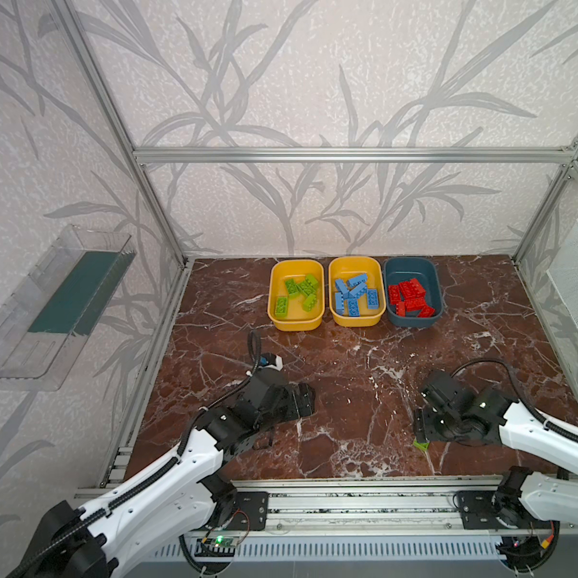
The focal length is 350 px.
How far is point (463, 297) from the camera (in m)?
1.131
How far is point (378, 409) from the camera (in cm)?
89.8
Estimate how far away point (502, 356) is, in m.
0.995
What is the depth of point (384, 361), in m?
0.982
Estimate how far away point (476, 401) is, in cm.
59.9
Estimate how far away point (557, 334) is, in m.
1.084
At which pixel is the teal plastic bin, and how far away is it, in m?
(430, 280), 1.137 m
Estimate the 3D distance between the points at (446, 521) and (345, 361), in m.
0.427
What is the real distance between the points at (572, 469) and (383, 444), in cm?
42.7
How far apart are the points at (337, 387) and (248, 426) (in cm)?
36.2
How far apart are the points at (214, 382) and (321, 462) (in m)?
0.350
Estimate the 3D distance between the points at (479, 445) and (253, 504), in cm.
53.1
